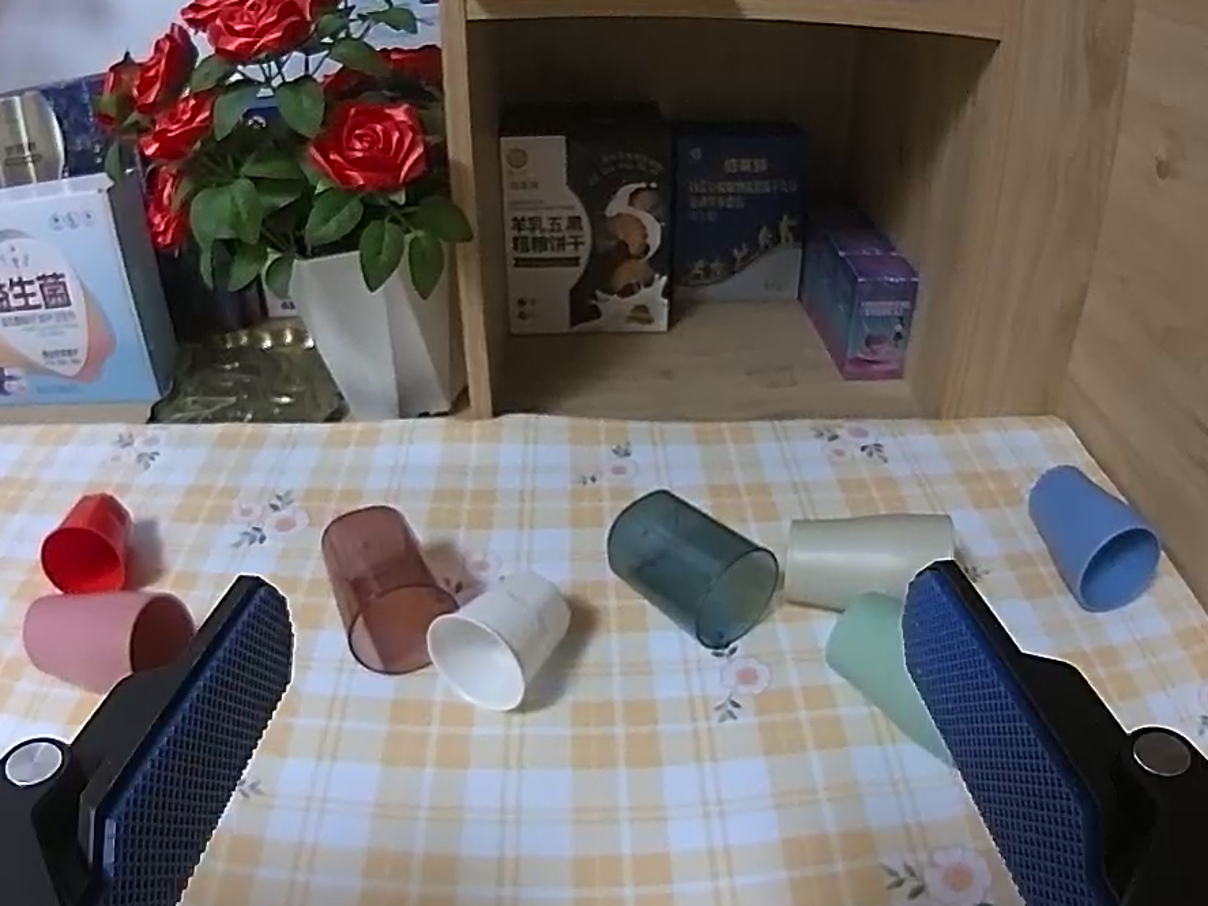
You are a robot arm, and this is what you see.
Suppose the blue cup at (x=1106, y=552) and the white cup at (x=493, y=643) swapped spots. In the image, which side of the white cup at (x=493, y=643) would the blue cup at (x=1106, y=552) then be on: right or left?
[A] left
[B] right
A
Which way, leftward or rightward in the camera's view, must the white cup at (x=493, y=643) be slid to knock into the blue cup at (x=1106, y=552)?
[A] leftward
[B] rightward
B
